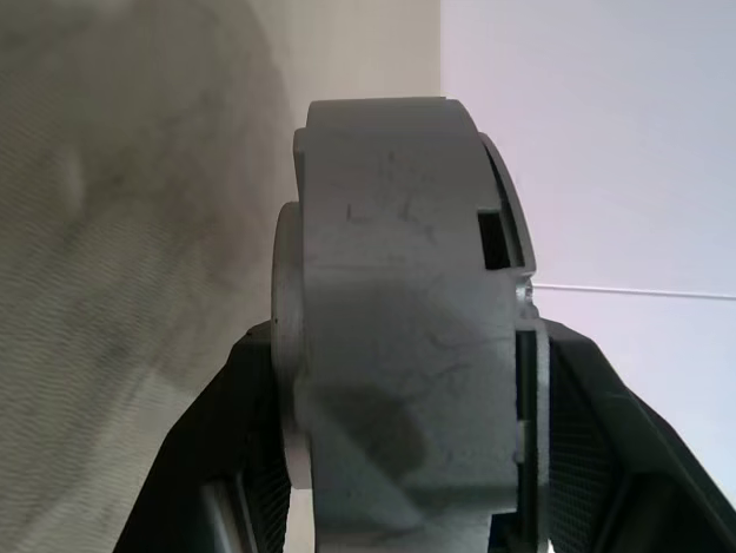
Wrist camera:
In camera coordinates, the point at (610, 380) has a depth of 2.8 inches.
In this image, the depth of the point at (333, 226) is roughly 2.7 inches.
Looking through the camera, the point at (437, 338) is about 2.6 inches away.
